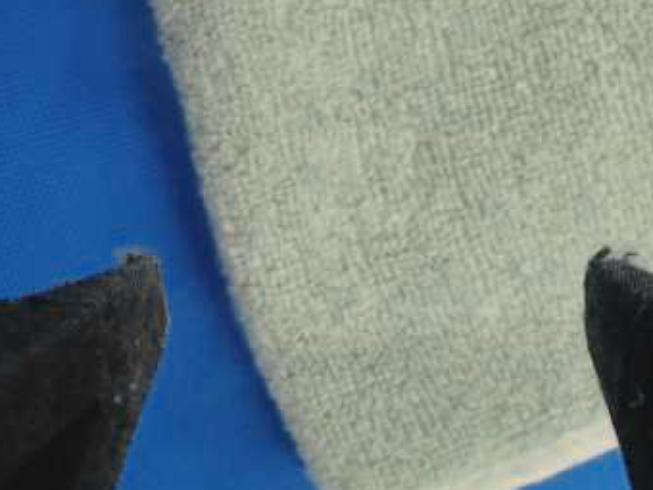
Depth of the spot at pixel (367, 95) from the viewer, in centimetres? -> Close to 23.5 centimetres.
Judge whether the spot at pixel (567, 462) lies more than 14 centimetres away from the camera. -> yes
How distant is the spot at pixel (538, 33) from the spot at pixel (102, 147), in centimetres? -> Around 8.8 centimetres.
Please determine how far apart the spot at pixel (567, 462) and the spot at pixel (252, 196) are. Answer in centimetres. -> My estimate is 8.5 centimetres.
